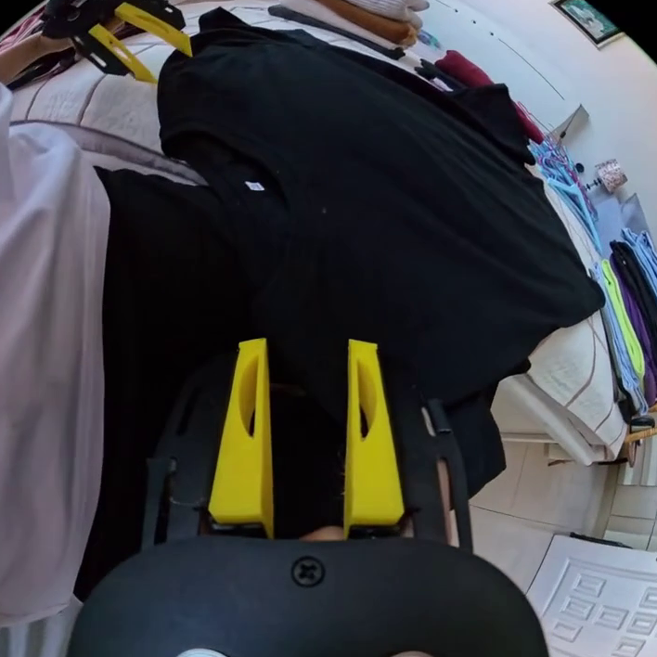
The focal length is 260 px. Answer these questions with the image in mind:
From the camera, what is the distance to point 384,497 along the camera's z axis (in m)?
0.057

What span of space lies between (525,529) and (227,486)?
184.9 centimetres

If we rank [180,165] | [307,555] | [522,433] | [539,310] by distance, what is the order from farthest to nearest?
1. [522,433]
2. [539,310]
3. [180,165]
4. [307,555]

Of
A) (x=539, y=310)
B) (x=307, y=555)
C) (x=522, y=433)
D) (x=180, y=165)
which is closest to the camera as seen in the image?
(x=307, y=555)

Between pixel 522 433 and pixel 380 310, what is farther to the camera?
pixel 522 433

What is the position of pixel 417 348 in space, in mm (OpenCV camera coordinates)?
(77, 16, 219)

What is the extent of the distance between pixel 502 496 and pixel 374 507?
146.1 centimetres

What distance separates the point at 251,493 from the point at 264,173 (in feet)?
0.798

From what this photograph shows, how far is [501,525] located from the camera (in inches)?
35.62

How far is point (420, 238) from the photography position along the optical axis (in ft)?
0.810

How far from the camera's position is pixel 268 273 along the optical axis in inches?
7.55

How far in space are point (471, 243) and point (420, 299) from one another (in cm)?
11.7

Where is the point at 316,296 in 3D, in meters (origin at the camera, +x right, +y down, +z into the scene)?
(-0.009, -0.025, 0.199)

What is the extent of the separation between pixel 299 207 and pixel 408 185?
0.128 metres

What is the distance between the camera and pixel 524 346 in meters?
0.266

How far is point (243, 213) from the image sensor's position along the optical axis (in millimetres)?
191

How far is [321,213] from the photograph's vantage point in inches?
8.46

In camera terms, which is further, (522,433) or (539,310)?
(522,433)

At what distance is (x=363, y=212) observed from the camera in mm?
229

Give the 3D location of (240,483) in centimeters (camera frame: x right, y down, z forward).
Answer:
(-2.3, 4.0, 5.8)

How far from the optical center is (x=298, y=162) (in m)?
0.224

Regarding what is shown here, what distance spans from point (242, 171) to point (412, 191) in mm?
168
